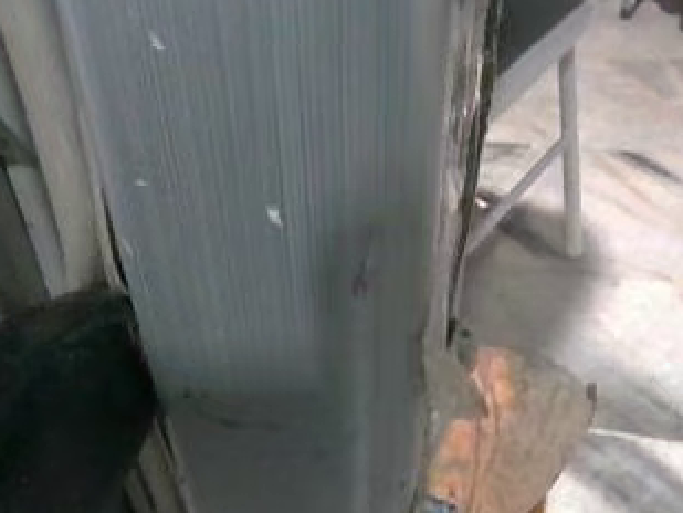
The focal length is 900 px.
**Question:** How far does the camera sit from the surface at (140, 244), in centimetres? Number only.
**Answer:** 8

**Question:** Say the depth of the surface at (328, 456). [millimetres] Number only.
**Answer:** 102

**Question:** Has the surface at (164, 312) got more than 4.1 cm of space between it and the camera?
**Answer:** yes

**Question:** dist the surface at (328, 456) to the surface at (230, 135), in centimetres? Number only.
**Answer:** 4

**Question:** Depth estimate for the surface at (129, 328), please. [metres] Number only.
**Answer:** 0.09

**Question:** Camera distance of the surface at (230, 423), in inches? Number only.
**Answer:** 4

